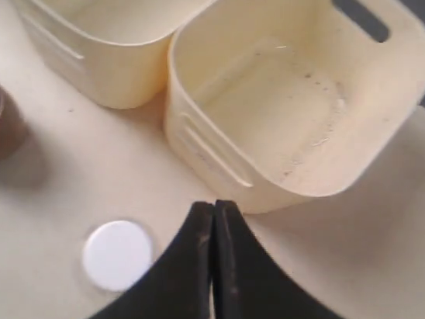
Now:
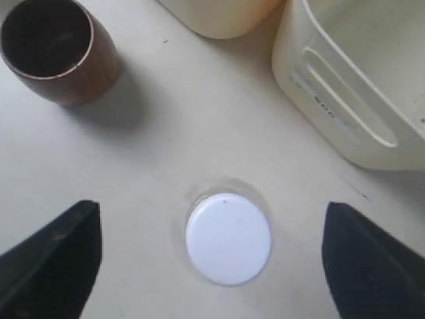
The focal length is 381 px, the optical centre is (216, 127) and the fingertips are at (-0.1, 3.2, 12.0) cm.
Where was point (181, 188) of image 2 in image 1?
[81, 229]
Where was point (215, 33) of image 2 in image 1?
[115, 104]
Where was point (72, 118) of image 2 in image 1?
out of view
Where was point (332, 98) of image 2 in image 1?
[207, 153]
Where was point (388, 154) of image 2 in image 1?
[253, 195]
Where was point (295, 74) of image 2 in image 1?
[179, 135]
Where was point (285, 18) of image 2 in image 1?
[168, 92]
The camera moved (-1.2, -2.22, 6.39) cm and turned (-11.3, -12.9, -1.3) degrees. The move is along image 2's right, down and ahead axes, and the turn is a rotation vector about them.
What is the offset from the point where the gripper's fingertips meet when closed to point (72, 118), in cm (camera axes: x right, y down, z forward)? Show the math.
Match in image 1: out of view, so can't triangulate
Depth by eye ≈ 33.3 cm
Right of the camera = (x - centre x) * depth / focal length = (72 - 216) * 33.3 / 381 = -12.6 cm
Down from the camera = (y - centre y) * depth / focal length = (118 - 127) * 33.3 / 381 = -0.8 cm
From the fingertips = (right, down, depth) - fingertips = (-12.6, -0.8, 33.3) - (-0.1, 3.2, 12.0) = (-12.5, -4.0, 21.3) cm
Between the fingers? no
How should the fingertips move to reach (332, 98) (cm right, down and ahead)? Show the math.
Match in image 1: (207, 153)
Lens distortion: small
Without the rotation = (207, 153) rotated by (11.3, 12.9, 1.3) degrees = (295, 78)
Parallax in x = 295 - 332 = -37 px
Pixels from centre = 295 - 216 = 79 px
Depth = (focal length * move right - pixels from centre * move ahead) / parallax = (381 * (-1.2) - 79 * 6.39) / (-37) = (-457.2 - 504.81) / (-37) = -962.01 / (-37) = 26.0 cm
Right of the camera = (x - centre x) * depth / focal length = (332 - 216) * 26.0 / 381 = 7.9 cm
Down from the camera = (y - centre y) * depth / focal length = (98 - 127) * 26.0 / 381 = -2.0 cm
From the fingertips = (right, down, depth) - fingertips = (7.9, -2.0, 26.0) - (-0.1, 3.2, 12.0) = (8.0, -5.2, 14.0) cm
Between the fingers? no
